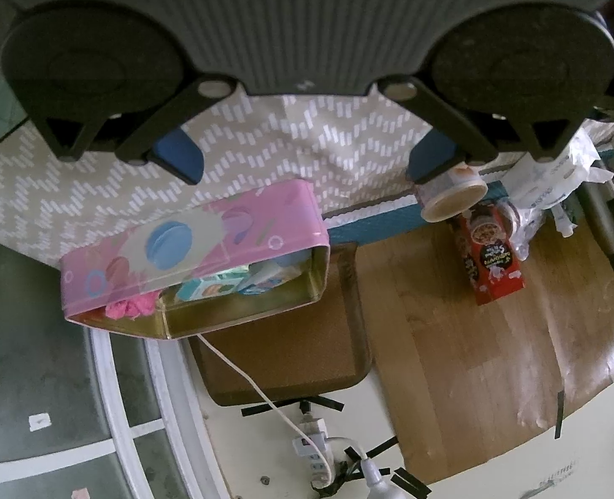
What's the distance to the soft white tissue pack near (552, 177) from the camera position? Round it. 0.32 m, roughly.
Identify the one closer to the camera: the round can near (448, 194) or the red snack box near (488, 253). The nearer one is the round can.
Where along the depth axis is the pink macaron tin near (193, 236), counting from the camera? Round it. 0.26 m from the camera.
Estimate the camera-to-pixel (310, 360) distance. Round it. 0.56 m from the camera.
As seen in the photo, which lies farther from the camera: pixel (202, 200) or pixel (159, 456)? Pixel (159, 456), by depth.
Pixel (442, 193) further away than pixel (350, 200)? No.
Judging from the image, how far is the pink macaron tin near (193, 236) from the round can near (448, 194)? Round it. Around 0.24 m.
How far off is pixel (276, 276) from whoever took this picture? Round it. It's 0.44 m away.
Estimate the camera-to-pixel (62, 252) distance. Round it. That's 0.25 m.
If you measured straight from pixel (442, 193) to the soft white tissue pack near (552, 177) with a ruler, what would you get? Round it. Roughly 0.20 m.
